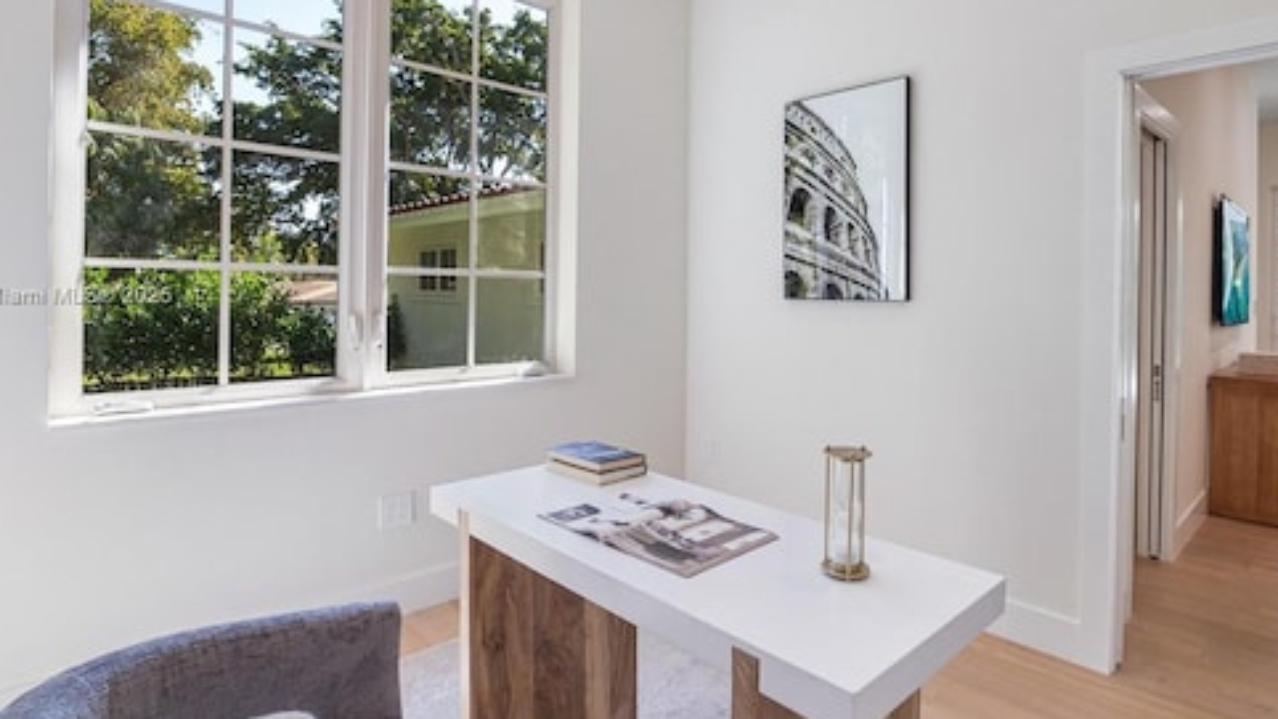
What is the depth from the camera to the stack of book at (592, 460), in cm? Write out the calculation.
Edge pixels: (549, 451), (646, 473)
Real span across the line of sight ≈ 27.5 cm
Span in pixels = √((646 − 549)² + (473 − 451)²) = 99 px
Focal length ≈ 710 px
Distance = focal length × real span / span in pixels = 710 × 27.5 / 99 = 197.2 cm
